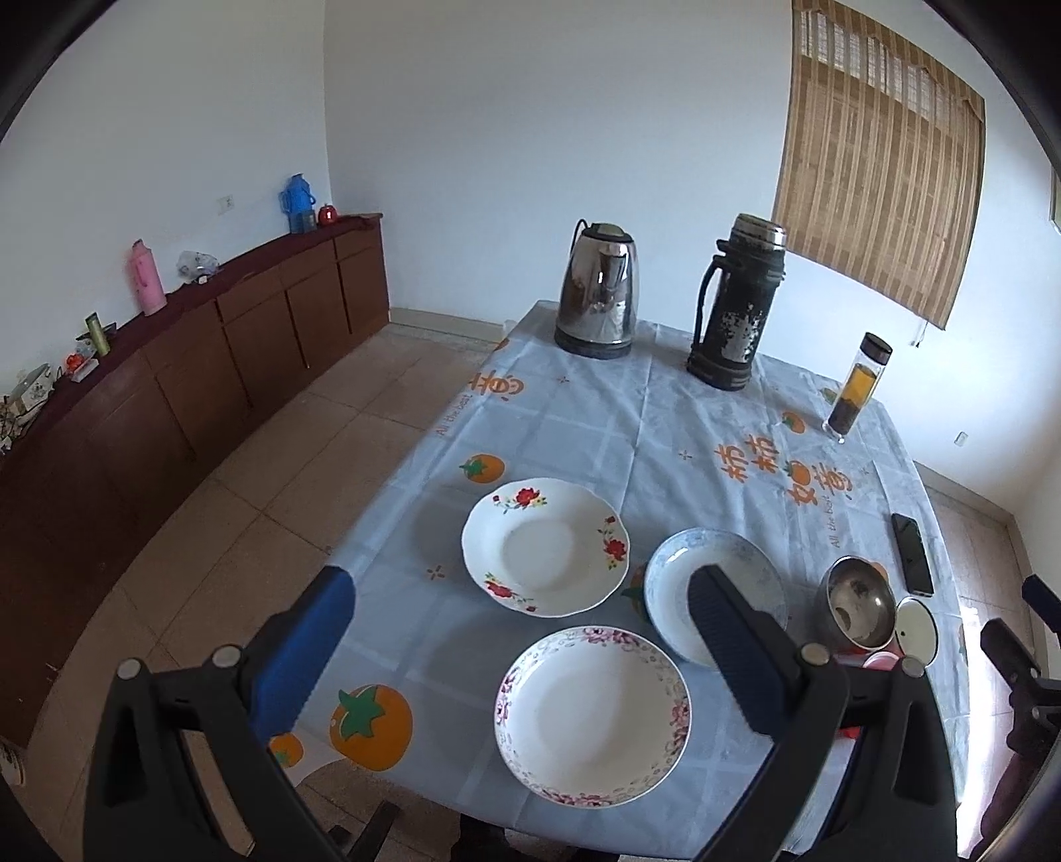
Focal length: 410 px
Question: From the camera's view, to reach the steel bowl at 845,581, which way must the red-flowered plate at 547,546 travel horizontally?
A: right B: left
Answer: A: right

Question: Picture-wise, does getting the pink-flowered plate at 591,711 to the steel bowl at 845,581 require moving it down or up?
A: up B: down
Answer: A: up

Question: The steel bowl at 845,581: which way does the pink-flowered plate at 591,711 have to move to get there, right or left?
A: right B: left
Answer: A: right

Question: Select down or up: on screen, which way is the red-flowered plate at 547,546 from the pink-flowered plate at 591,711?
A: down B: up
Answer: B: up

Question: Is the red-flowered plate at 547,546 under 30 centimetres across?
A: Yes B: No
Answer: A: Yes

